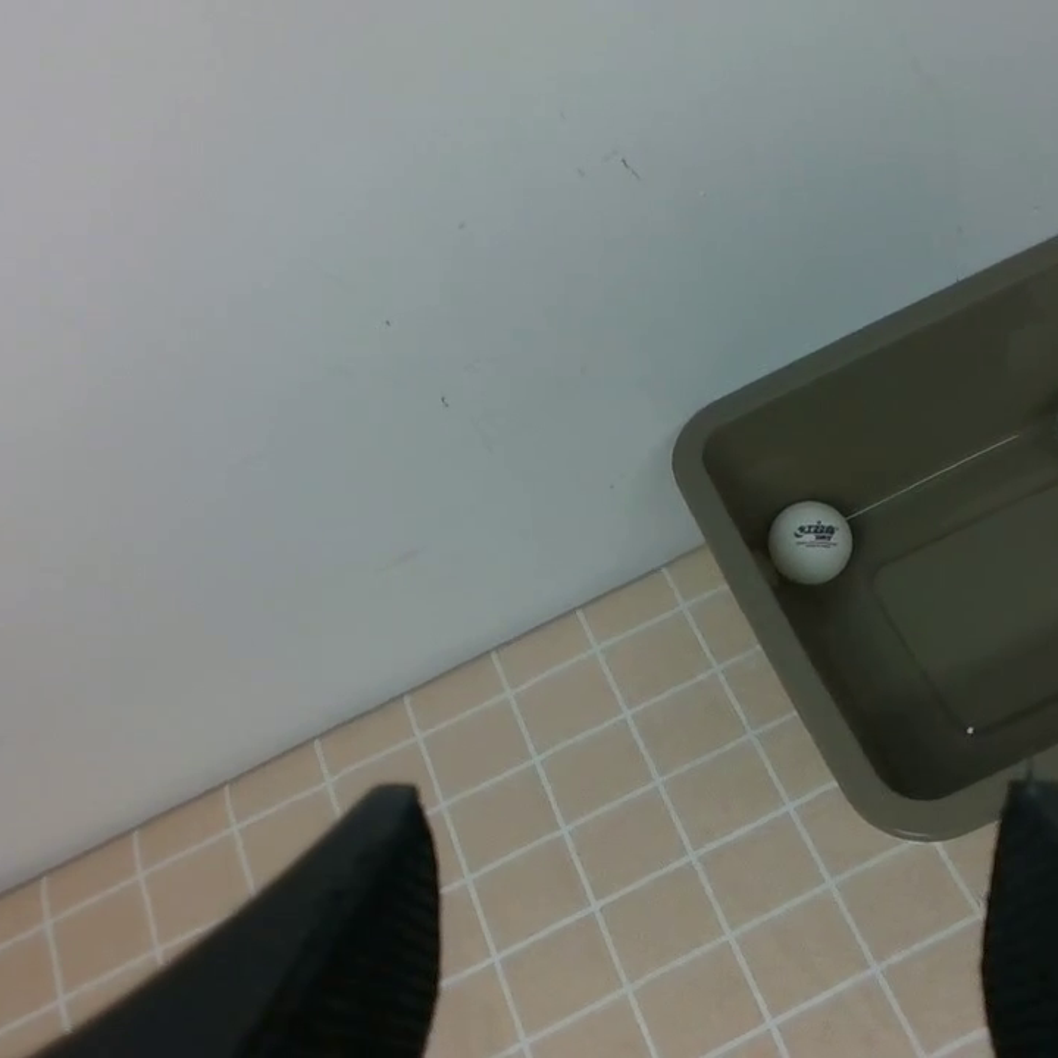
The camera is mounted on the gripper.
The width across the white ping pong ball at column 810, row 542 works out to 3.9 cm.
